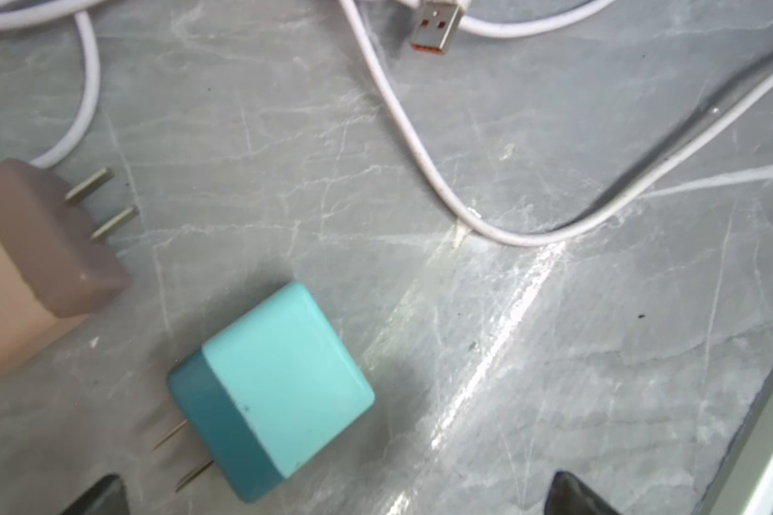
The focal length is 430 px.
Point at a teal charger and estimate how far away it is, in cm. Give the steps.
Pixel: (278, 383)
Edges: (203, 442), (342, 343)
Size in the image = √((342 − 203)² + (442 − 343)²) = 171 px
Actual size ≈ 4.4 cm
Distance from the camera = focal length × actual size / size in the image = 430 × 4.4 / 171 = 11.1 cm
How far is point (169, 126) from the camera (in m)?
0.142
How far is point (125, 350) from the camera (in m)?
0.137
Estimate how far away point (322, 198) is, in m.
0.145
